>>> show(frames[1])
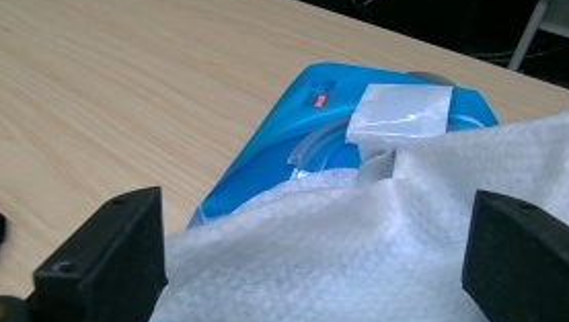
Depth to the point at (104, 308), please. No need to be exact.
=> ~7 cm
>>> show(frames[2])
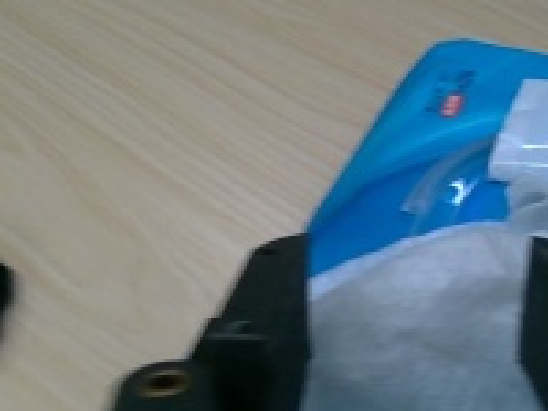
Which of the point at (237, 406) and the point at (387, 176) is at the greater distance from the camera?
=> the point at (387, 176)
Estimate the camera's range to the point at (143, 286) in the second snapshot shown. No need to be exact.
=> ~23 cm
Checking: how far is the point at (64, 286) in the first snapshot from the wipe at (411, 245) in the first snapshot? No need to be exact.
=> ~8 cm
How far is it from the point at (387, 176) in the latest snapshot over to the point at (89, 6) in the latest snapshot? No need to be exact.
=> ~27 cm
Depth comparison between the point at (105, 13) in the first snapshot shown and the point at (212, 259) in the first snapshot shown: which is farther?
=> the point at (105, 13) in the first snapshot shown
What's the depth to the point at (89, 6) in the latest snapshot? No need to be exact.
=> ~37 cm
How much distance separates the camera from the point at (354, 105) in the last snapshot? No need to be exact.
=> ~29 cm
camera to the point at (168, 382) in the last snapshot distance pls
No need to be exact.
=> ~7 cm
